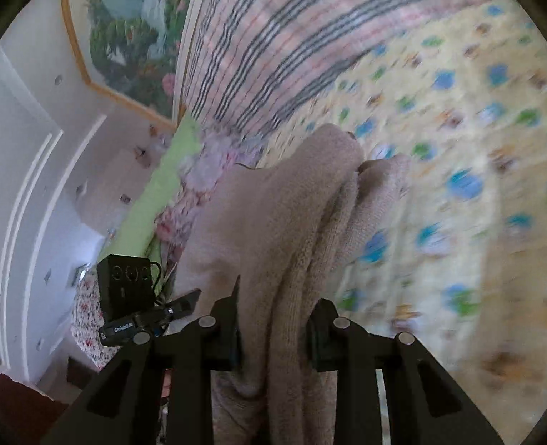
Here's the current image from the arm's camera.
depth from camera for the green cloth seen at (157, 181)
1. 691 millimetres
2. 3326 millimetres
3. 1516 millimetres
1
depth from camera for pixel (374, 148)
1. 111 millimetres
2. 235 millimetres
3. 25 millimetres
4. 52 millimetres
2
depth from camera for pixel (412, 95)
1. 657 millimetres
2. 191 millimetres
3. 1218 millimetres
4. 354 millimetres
2
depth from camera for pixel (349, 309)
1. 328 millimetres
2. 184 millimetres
2
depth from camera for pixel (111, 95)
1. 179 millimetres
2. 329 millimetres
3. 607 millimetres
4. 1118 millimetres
4
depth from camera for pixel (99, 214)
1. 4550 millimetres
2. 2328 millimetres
2
